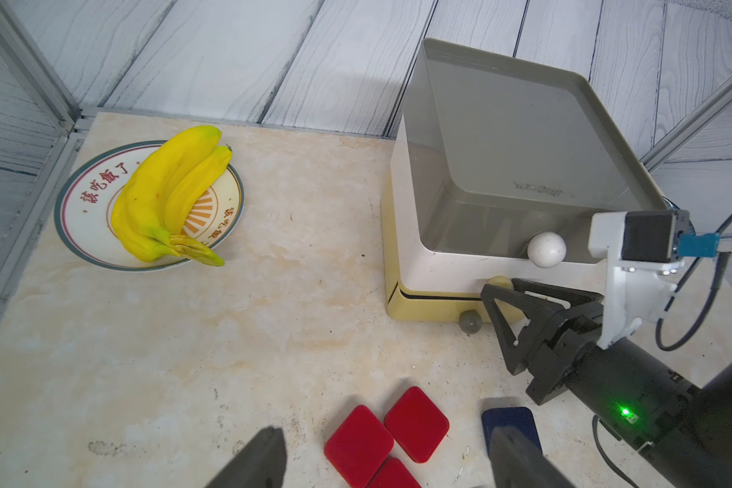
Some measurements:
(1) how far the white knob at (546,248) from gripper fingers
Solution: Approximately 21.3 cm
